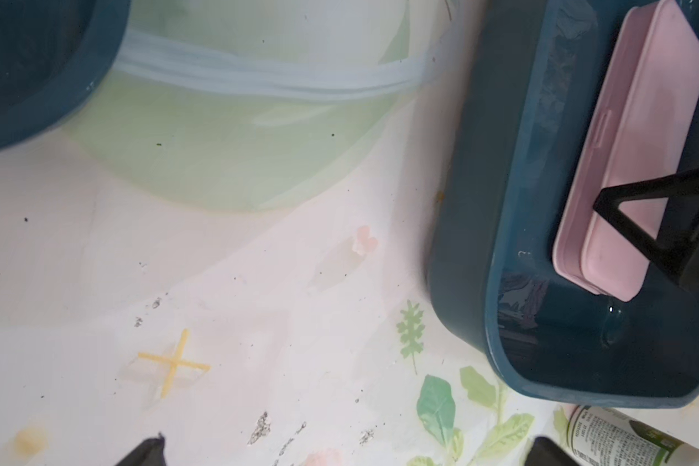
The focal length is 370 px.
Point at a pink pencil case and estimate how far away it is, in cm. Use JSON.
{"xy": [651, 87], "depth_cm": 26.6}
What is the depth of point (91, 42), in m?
0.097
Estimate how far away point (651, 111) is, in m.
0.269
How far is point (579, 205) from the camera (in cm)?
26.6
